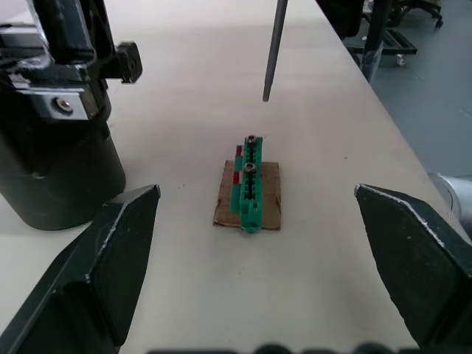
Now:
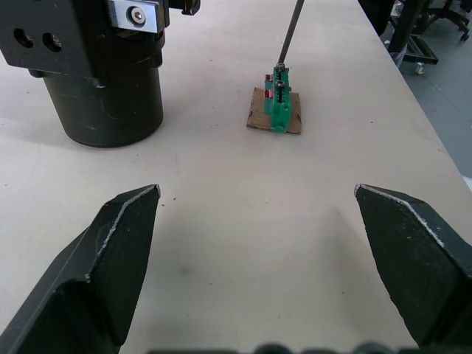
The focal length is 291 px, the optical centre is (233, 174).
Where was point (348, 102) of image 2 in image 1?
[321, 134]
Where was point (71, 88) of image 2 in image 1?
[10, 181]
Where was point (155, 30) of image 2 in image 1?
[85, 117]
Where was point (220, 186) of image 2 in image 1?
[187, 262]
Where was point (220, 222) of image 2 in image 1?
[188, 310]
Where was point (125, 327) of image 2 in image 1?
on the gripper
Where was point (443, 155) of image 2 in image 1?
[427, 186]
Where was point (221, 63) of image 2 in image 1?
[187, 106]
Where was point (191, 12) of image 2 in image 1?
[131, 81]
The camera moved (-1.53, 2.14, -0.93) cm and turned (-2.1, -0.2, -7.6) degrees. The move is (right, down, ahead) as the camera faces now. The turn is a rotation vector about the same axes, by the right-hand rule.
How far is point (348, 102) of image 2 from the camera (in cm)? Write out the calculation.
Match in image 1: (321, 134)
Lens distortion: small
Corrected for the turn = (321, 134) rotated by (2.1, 0.2, 7.6) degrees = (328, 135)
Disparity in y = 135 − 102 = 33 px
Pixels from centre = 135 − 174 = -39 px
Depth = (focal length × move down − pixels from centre × move ahead) ÷ disparity = (291 × 2.14 − (-39) × (-0.93)) ÷ 33 = (622.74 − 36.27) ÷ 33 = 586.47 ÷ 33 = 17.8 cm
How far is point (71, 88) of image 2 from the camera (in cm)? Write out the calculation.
Match in image 1: (10, 181)
Lens distortion: small
Corrected for the turn = (10, 181) rotated by (2.1, 0.2, 7.6) degrees = (13, 141)
Disparity in x = 13 − 71 = -58 px
Pixels from centre = 13 − 233 = -220 px
Depth = (focal length × move right − pixels from centre × move ahead) ÷ disparity = (291 × (-1.53) − (-220) × (-0.93)) ÷ (-58) = (-445.23 − 204.6) ÷ (-58) = -649.83 ÷ (-58) = 11.2 cm
